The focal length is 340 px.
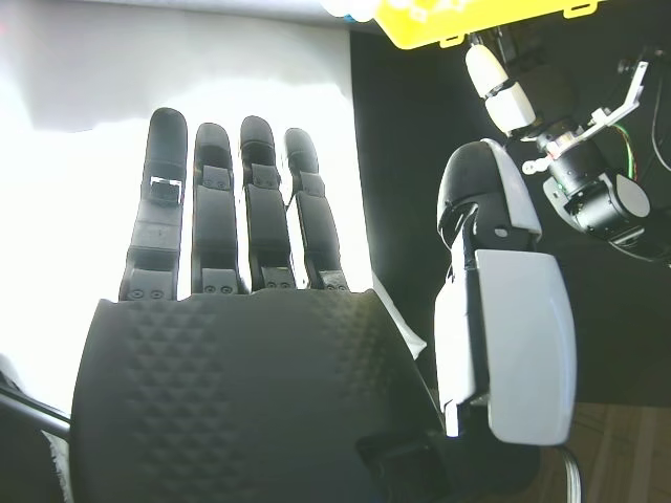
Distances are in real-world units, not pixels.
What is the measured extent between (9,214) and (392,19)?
17.93 inches

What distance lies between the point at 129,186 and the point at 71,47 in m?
0.15

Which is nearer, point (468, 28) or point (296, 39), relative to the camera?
point (468, 28)

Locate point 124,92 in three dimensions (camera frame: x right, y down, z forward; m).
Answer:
(-0.239, -0.199, 0.360)

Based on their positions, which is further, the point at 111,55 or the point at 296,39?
the point at 296,39

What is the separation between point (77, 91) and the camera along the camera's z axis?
13.03 inches

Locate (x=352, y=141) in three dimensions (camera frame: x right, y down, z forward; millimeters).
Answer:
(27, -222, 579)

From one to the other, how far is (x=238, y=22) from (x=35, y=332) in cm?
45.2

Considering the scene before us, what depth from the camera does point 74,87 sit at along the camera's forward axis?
32.9 centimetres

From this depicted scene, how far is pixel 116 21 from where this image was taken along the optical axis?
344 mm

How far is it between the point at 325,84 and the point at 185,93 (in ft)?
0.76

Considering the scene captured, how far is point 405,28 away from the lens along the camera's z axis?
1.228ft

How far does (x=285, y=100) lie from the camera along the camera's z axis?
49.1 centimetres

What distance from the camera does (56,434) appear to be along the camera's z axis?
1.136 feet

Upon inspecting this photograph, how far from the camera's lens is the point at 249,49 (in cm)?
44.8

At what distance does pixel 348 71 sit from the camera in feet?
1.87

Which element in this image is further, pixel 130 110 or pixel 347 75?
pixel 347 75

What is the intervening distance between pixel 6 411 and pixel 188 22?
19.51 inches

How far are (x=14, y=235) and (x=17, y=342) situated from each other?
11.2 centimetres

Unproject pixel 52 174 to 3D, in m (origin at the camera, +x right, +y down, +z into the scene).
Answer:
(-0.294, -0.099, 0.329)

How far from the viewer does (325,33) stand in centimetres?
53.4
